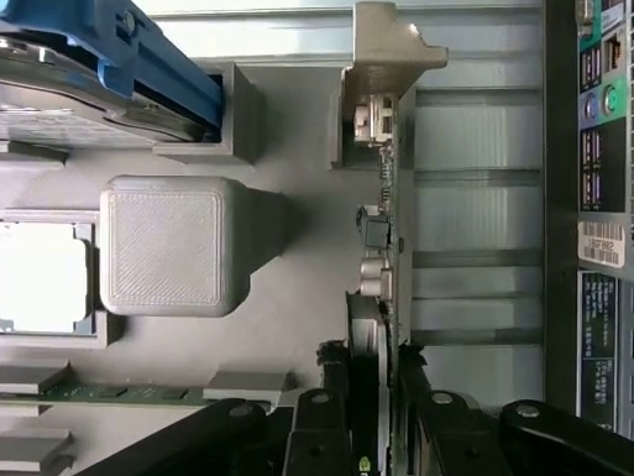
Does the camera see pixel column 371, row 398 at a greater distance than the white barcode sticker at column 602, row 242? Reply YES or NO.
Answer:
NO
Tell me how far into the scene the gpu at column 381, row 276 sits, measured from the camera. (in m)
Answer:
~0.147 meters
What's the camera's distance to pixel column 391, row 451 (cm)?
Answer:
~13.5 centimeters
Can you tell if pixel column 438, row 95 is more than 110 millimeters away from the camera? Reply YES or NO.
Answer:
YES
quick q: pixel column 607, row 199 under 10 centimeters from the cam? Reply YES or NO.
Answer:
NO
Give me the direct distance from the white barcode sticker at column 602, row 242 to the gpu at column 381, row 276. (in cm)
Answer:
~10.7 centimeters
